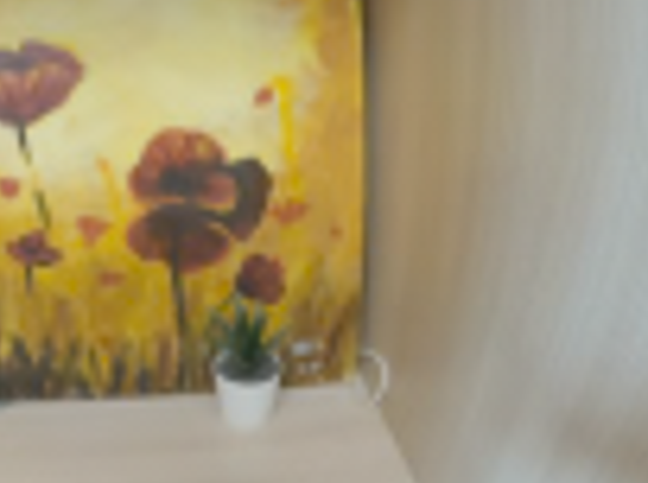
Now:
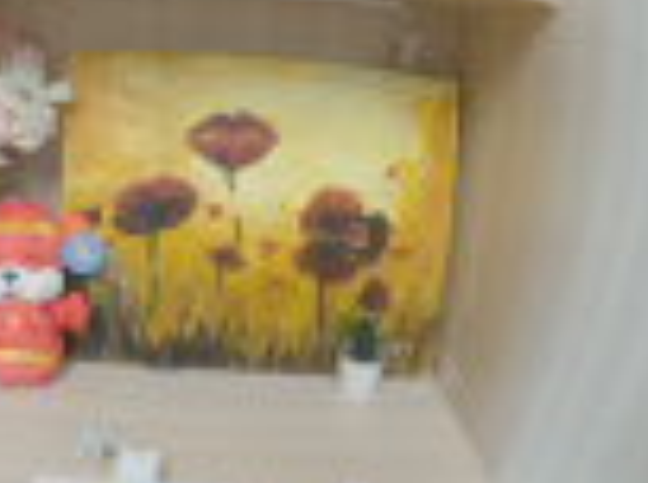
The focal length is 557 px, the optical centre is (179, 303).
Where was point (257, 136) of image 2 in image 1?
[53, 72]
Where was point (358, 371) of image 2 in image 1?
[241, 392]
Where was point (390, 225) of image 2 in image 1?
[270, 174]
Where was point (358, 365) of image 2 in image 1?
[240, 383]
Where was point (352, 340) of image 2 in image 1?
[228, 348]
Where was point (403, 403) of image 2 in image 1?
[317, 426]
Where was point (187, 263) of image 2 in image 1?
out of view
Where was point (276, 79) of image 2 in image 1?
out of view
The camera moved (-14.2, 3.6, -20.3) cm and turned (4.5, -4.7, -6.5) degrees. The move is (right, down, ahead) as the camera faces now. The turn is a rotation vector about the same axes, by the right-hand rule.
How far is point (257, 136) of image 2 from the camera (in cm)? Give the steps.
In image 1: (53, 72)
Lens distortion: too large to triangulate
Depth ≈ 65.0 cm
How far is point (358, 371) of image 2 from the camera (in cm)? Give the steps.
In image 1: (241, 392)
Lens distortion: too large to triangulate
Depth ≈ 65.9 cm
